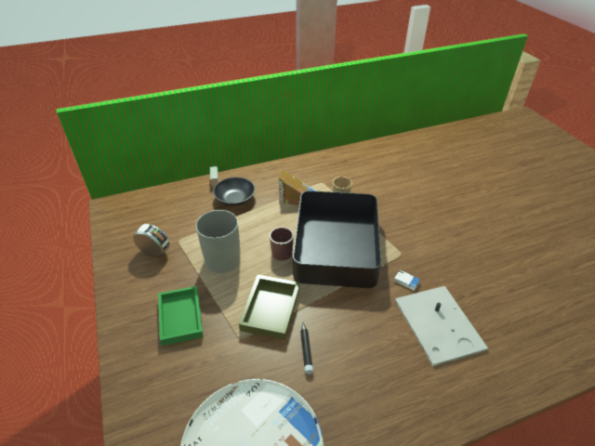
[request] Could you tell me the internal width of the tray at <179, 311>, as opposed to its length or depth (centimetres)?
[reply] 7.4
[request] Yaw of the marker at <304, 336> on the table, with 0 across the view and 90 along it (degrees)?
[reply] 85
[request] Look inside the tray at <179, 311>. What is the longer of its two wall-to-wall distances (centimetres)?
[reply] 11.4
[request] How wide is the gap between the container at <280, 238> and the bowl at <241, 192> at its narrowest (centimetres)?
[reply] 17.2
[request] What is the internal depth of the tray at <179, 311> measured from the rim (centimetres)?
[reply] 1.7
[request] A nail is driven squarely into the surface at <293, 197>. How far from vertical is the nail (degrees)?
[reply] 90
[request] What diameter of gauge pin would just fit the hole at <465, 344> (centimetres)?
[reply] 3.1
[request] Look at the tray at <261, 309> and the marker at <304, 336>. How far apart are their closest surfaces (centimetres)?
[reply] 2.7
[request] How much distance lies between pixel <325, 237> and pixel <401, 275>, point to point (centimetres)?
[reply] 22.1
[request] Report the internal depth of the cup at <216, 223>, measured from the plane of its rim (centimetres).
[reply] 12.1
